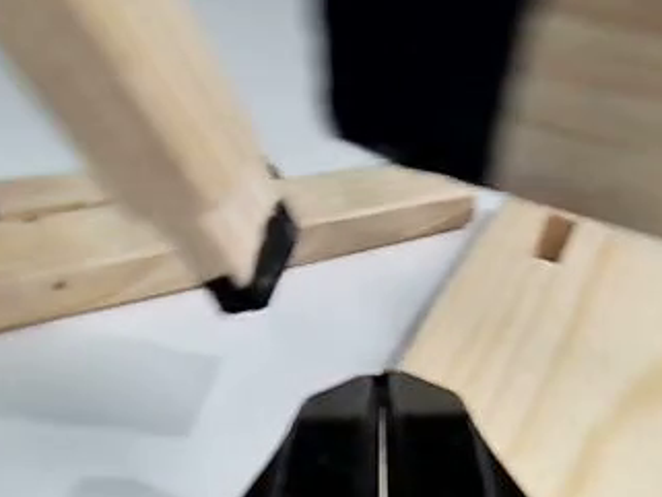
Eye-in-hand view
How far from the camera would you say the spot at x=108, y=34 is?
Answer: 74 mm
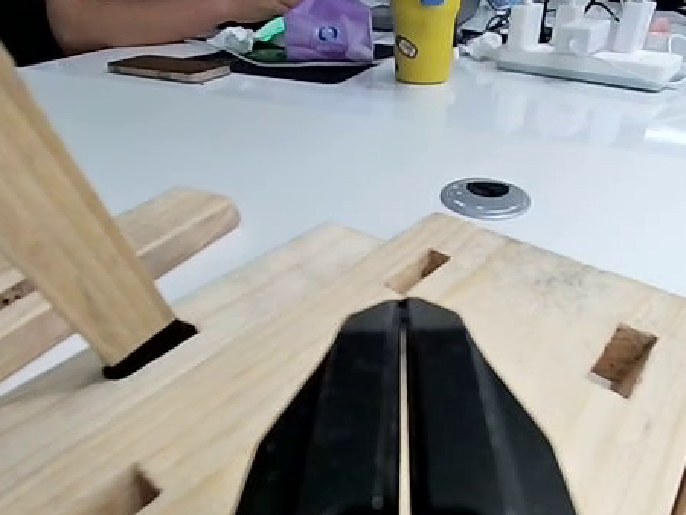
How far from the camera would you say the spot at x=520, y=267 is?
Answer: 192 mm
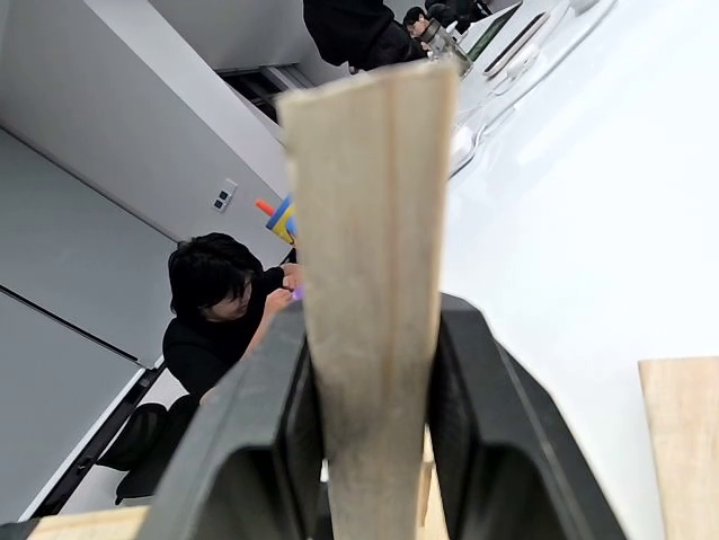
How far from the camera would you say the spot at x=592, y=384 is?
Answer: 183 mm
